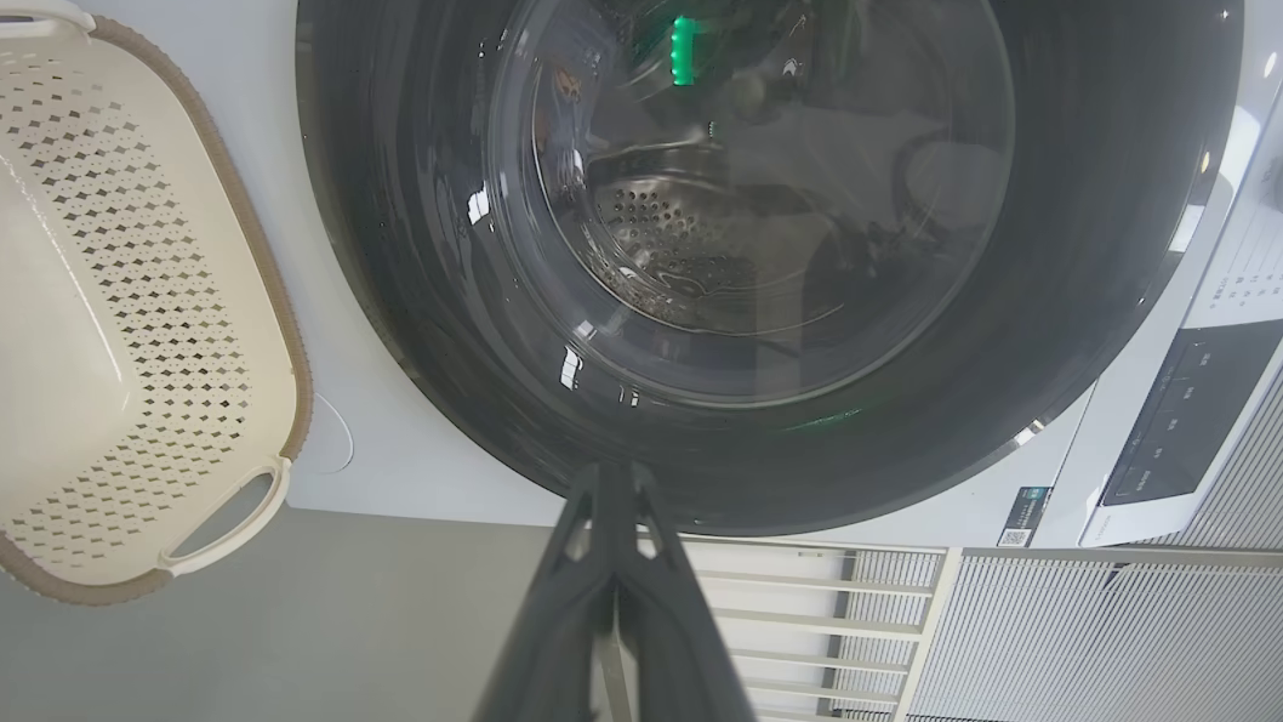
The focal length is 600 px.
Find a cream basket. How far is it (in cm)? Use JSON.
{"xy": [83, 394], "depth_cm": 41.6}
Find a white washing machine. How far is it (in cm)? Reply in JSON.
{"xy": [1092, 197], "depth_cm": 28.7}
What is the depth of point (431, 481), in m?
0.519
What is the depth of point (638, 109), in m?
0.350
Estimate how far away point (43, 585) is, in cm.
27.7
